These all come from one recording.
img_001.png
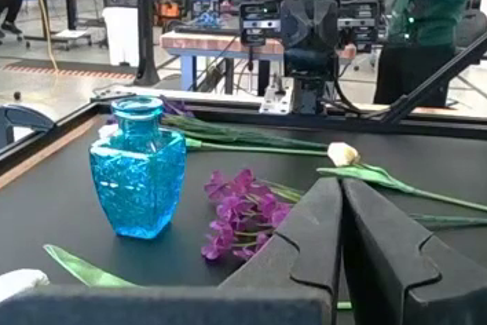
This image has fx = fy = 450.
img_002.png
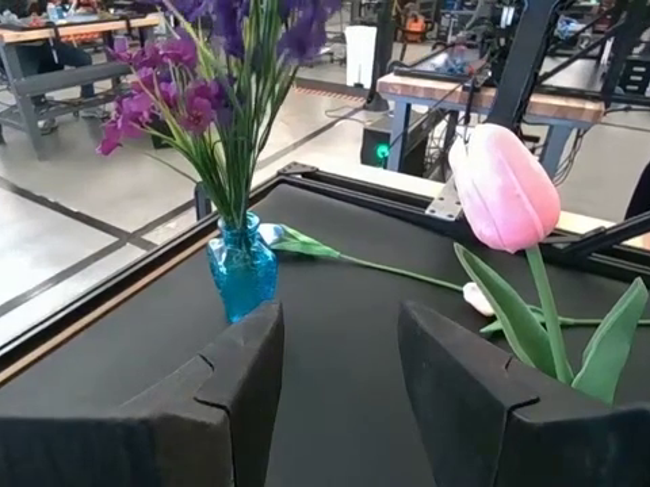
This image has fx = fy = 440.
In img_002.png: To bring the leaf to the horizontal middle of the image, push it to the left.
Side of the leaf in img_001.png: left.
